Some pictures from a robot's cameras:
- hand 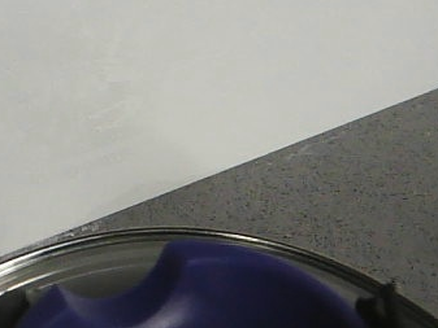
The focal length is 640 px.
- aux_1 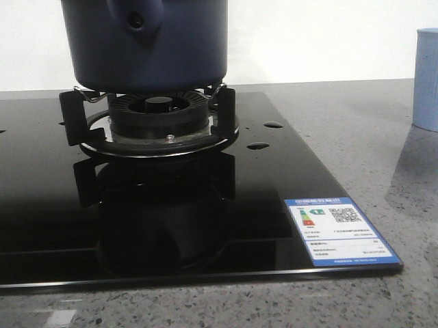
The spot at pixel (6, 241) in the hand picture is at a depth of 40.1 cm.
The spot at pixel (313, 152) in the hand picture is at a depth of 51.4 cm.
